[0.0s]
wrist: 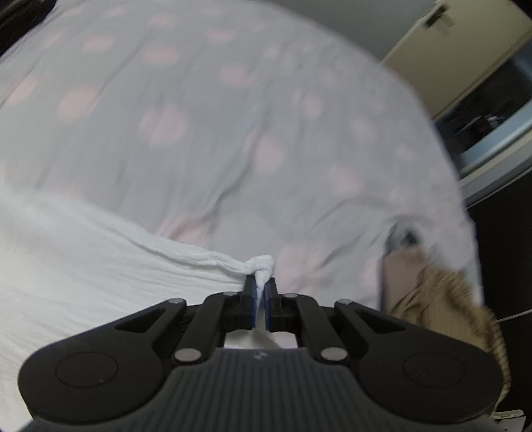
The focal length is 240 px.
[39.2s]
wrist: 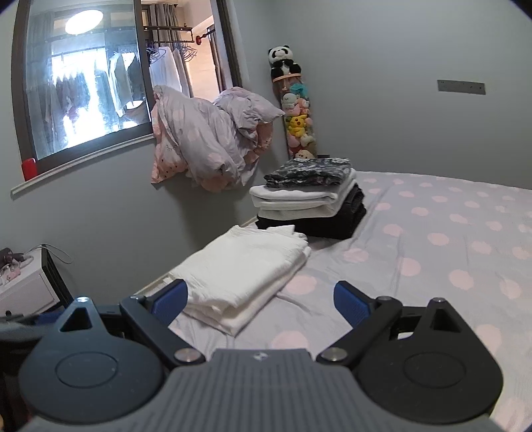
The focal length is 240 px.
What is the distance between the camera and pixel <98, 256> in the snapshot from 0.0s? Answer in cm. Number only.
21.2
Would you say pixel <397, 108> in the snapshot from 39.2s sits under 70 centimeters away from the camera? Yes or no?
No
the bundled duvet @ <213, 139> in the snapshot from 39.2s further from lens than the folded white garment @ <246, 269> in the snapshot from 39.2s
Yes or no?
Yes
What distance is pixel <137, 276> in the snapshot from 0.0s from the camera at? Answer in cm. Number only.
22.2
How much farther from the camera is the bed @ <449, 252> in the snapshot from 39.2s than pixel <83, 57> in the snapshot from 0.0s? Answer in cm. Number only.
23.4
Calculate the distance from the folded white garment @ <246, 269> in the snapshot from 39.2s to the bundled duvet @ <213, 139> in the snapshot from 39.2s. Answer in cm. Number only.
92.2
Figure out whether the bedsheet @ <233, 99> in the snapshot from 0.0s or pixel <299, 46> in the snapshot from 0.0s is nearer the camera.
bedsheet @ <233, 99> in the snapshot from 0.0s
